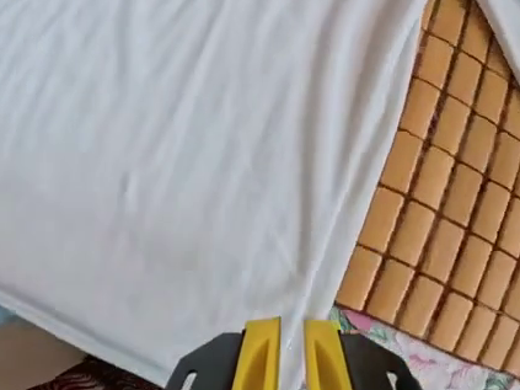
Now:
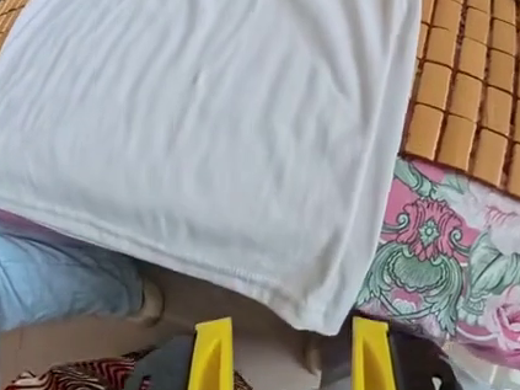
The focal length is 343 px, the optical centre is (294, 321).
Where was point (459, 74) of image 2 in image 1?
[411, 203]
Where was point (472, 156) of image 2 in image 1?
[403, 305]
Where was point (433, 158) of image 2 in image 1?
[362, 308]
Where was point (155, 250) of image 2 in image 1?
[100, 350]
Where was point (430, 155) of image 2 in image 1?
[359, 306]
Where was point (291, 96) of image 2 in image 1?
[222, 228]
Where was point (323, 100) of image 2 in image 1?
[255, 237]
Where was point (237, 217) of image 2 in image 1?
[172, 343]
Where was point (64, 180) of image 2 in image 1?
[5, 272]
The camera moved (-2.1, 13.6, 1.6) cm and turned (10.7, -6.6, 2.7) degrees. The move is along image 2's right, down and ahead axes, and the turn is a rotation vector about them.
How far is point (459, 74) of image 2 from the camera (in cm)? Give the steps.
Same point in image 1: (411, 203)
Lens distortion: too large to triangulate
Depth ≈ 19.3 cm
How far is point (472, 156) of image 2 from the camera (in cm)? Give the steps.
Same point in image 1: (403, 305)
Lens distortion: too large to triangulate
Depth ≈ 19.6 cm
